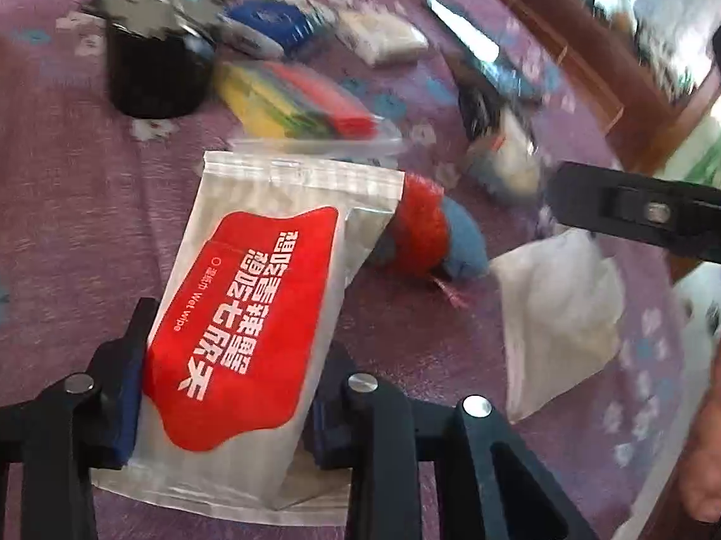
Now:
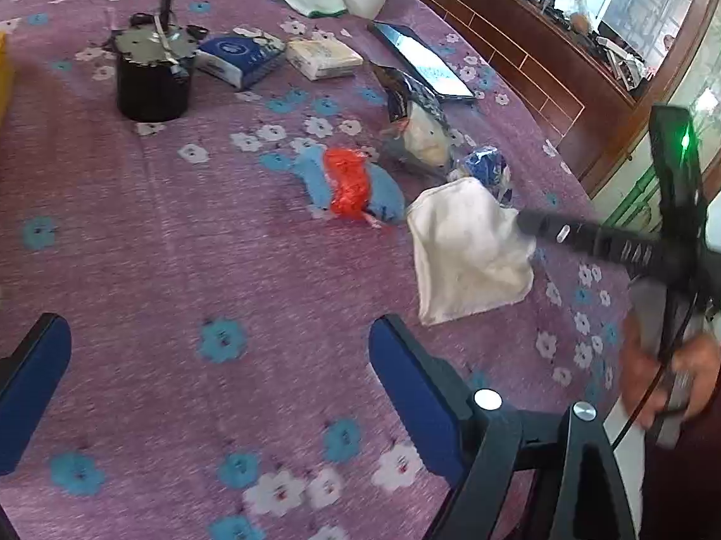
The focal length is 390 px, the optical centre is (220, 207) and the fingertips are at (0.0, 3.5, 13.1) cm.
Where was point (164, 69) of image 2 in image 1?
[177, 43]
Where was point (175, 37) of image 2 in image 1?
out of view
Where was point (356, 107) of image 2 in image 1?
[425, 106]
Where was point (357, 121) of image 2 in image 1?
[430, 126]
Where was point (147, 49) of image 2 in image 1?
[150, 11]
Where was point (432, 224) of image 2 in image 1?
[527, 289]
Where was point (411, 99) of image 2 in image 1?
[503, 105]
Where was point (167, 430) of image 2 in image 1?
out of view
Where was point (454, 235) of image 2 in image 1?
[550, 303]
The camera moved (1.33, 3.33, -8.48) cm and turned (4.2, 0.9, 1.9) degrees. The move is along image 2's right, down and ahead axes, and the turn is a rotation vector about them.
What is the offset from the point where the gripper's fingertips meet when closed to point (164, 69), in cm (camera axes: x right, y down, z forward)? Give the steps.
Same point in image 1: (177, 43)
Lens distortion: small
With the camera's turn undone = (177, 43) rotated by (-4.2, -0.9, -1.9) degrees = (167, 77)
Parallax in y = 77 - 69 = 8 px, too small to triangulate
Depth by eye: about 24.0 cm
Right of the camera: about -3.6 cm
Down from the camera: about -9.0 cm
Offset = (right, down, depth) - fingertips = (-3.6, -9.0, 24.0) - (0.0, 3.5, 13.1) = (-3.6, -12.5, 10.9) cm
Between the fingers? no
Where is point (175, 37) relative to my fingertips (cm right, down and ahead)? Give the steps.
Same point in image 1: out of view, so can't triangulate
Depth by eye: about 25.7 cm
Right of the camera: about -3.2 cm
Down from the camera: about -12.1 cm
Offset = (right, down, depth) - fingertips = (-3.2, -12.1, 25.7) - (0.0, 3.5, 13.1) = (-3.2, -15.6, 12.6) cm
Between the fingers? no
